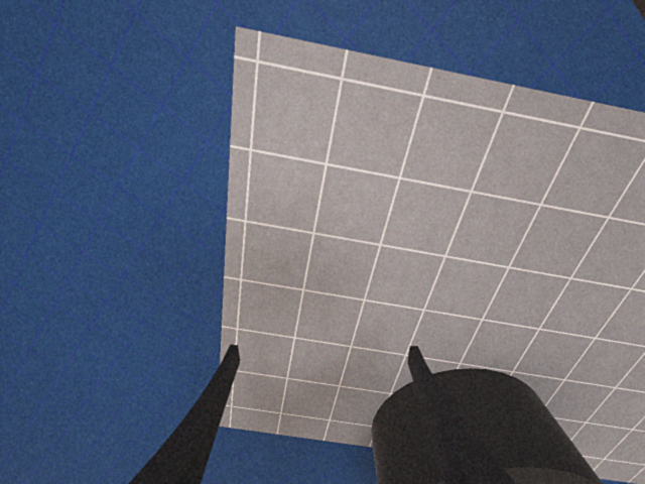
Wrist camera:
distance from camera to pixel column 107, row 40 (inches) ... 3.9
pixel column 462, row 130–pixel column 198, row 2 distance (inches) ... 4.0
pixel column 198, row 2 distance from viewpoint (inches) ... 3.7
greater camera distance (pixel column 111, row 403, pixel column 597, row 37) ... pixel column 111, row 403
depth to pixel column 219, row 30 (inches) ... 3.8
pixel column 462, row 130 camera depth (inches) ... 4.3
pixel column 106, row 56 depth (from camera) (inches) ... 4.0
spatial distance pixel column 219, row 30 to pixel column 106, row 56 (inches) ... 1.6
